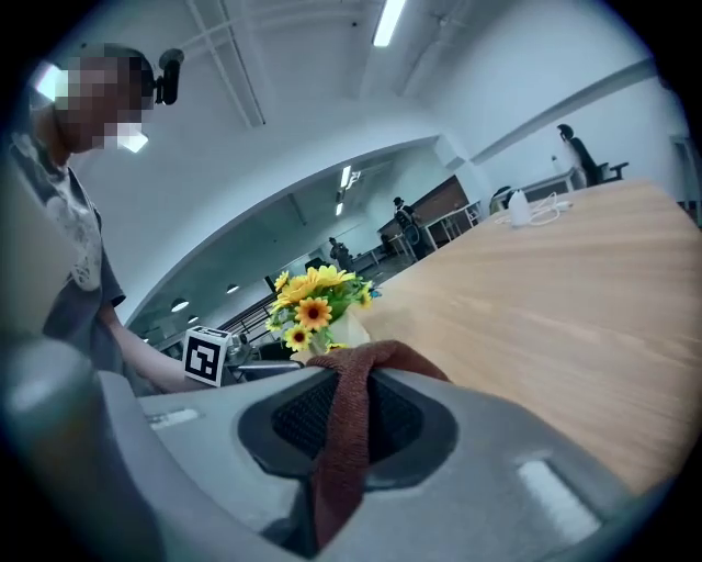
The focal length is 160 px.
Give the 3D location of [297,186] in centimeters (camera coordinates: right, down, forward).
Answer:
(-77.5, -135.5, 208.7)

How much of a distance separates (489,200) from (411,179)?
2.249m

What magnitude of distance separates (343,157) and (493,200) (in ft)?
8.260

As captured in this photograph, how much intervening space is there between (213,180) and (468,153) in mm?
4216

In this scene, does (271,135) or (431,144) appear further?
(431,144)

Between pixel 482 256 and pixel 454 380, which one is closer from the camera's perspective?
pixel 454 380

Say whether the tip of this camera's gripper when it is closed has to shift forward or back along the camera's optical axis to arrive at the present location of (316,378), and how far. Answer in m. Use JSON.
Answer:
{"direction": "back", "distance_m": 0.023}

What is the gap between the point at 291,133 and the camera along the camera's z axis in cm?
188.6

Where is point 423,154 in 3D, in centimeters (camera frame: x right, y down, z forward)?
(162.0, -291.4, 305.8)

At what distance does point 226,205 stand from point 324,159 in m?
1.517

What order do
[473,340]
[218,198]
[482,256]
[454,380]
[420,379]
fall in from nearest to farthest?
[420,379]
[454,380]
[473,340]
[482,256]
[218,198]

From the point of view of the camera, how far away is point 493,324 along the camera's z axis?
184 millimetres

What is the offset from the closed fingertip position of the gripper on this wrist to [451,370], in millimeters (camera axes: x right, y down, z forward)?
(122, 51, 58)

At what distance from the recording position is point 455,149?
218.9cm

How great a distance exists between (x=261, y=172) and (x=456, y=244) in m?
2.531

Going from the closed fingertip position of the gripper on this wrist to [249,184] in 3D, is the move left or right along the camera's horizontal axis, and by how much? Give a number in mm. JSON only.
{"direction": "left", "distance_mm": 1425}

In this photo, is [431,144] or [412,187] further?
[412,187]

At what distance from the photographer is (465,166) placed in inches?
92.12

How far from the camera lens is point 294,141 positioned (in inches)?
75.21

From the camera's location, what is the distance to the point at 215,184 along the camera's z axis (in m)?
1.801

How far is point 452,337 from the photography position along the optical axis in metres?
0.212

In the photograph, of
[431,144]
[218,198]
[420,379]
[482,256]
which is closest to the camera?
[420,379]

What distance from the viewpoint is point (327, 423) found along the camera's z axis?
80 mm

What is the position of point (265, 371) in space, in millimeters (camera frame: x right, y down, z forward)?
(-130, 134, 214)

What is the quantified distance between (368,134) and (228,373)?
306.6cm

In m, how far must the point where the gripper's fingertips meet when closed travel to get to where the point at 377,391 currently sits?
0.033

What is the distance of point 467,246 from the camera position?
531 millimetres
